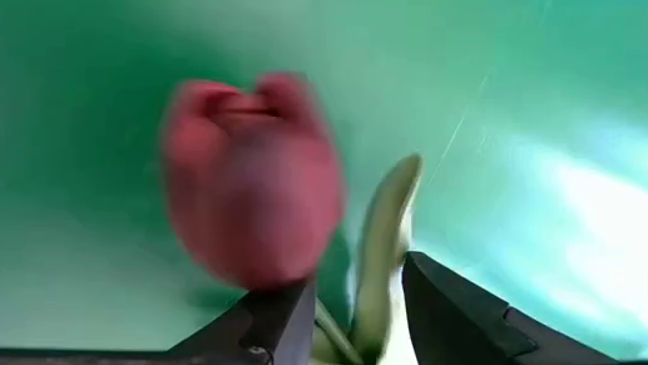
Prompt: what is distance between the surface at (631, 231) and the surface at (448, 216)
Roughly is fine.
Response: approx. 6 inches

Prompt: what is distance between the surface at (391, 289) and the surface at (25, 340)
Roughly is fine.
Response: approx. 4 inches

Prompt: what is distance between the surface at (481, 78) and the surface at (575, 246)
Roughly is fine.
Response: approx. 5 inches

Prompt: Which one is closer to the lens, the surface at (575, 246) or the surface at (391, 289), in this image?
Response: the surface at (391, 289)

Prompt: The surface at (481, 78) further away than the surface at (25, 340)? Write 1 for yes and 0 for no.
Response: 1

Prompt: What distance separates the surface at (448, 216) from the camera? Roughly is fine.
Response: approx. 6 inches

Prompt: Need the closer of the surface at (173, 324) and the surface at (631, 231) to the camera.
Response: the surface at (173, 324)

